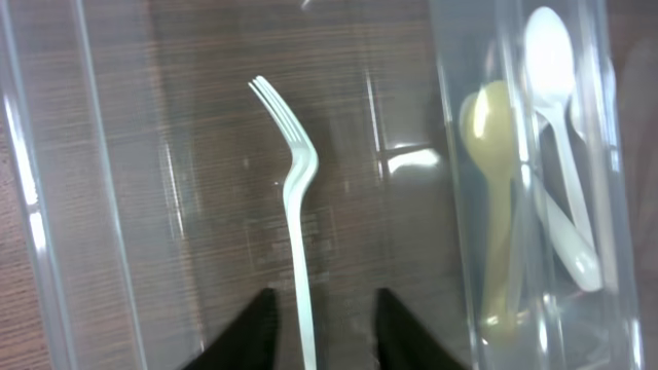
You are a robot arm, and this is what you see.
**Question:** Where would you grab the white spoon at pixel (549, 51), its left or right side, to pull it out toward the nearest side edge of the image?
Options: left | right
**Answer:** right

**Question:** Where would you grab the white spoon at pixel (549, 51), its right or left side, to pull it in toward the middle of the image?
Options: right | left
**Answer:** left

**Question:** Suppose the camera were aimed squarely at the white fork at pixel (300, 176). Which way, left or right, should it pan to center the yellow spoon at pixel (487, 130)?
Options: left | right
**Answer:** right

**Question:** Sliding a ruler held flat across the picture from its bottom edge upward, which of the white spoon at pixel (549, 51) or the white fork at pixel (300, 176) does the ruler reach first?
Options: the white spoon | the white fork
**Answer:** the white fork

